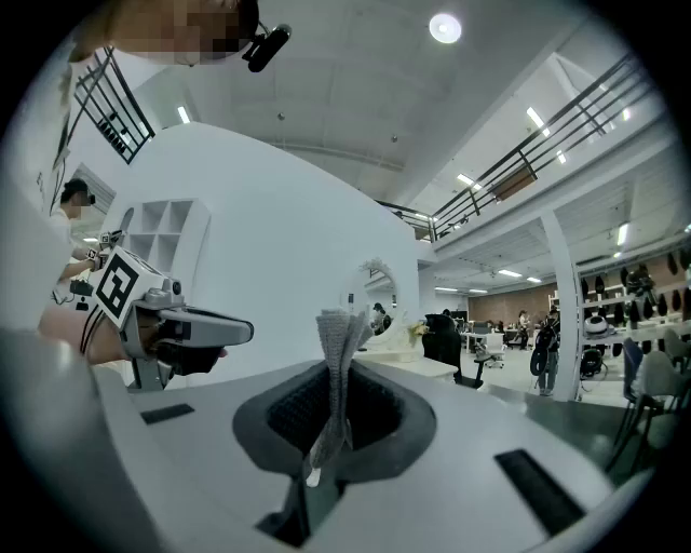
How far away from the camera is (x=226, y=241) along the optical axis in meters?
1.170

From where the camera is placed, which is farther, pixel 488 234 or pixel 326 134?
pixel 326 134

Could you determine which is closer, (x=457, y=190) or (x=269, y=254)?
(x=269, y=254)

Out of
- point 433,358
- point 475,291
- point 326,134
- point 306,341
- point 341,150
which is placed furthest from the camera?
point 475,291

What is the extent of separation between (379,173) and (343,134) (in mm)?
1806

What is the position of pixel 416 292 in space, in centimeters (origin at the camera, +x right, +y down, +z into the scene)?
(67.8, 12.9, 147.9)

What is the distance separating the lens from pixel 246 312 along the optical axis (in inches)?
43.86

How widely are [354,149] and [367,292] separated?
4.925 metres

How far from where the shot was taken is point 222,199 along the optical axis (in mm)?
1212

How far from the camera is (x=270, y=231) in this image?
127.7 cm

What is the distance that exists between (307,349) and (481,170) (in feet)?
17.811

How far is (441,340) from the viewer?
1289mm

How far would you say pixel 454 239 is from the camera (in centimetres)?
306.5

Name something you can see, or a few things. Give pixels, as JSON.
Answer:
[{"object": "narrow strip", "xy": [341, 347]}]

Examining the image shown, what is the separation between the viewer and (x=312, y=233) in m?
1.361

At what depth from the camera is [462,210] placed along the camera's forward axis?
295.7 cm

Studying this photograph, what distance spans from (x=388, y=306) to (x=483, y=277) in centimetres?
515.0

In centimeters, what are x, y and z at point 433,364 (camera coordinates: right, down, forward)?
(67.9, 66.1, 107.8)
